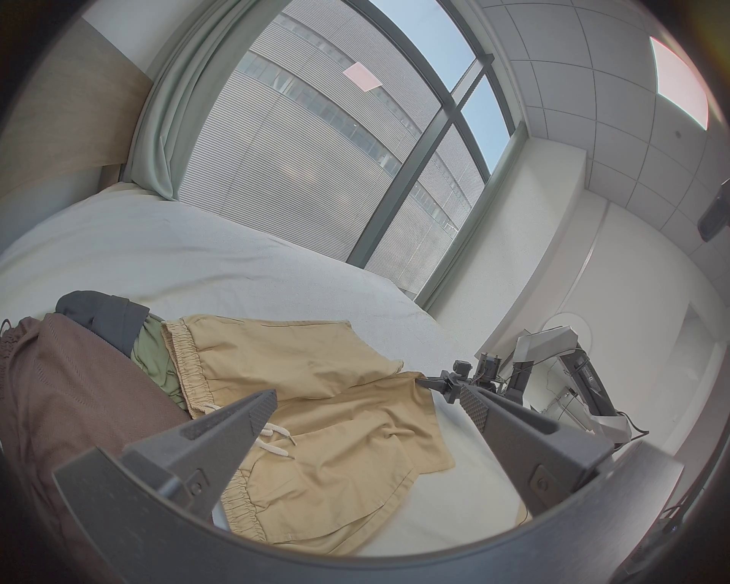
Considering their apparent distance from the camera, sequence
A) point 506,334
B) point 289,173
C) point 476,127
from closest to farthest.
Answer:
point 289,173 → point 476,127 → point 506,334

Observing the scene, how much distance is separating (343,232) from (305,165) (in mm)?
551

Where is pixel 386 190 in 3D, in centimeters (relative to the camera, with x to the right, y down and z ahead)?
(17.1, -79.8, 143.4)

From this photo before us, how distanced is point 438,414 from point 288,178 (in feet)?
4.297

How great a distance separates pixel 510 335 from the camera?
2090mm

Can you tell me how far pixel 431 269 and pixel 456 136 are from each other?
1400 millimetres

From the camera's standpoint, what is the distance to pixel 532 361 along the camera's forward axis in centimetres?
35.0

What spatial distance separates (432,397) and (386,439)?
0.205 m

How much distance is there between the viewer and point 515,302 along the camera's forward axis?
1.713 m

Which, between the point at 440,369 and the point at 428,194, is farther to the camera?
the point at 428,194

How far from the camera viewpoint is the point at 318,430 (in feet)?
0.824

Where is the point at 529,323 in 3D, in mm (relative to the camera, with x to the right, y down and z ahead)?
(2039, 384, 1972)

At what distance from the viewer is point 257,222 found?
1.052 m

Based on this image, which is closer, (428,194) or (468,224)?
(428,194)

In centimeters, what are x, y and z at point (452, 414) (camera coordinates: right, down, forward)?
(23.9, 33.4, 45.6)

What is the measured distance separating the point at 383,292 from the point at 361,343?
28.71 inches

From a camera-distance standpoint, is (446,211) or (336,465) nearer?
(336,465)

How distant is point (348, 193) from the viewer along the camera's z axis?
4.224ft

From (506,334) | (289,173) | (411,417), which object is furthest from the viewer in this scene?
(506,334)

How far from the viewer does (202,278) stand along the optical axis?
37.9 centimetres

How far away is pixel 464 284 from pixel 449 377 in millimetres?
1861

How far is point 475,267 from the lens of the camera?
197.2cm

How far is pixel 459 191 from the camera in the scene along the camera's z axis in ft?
5.825
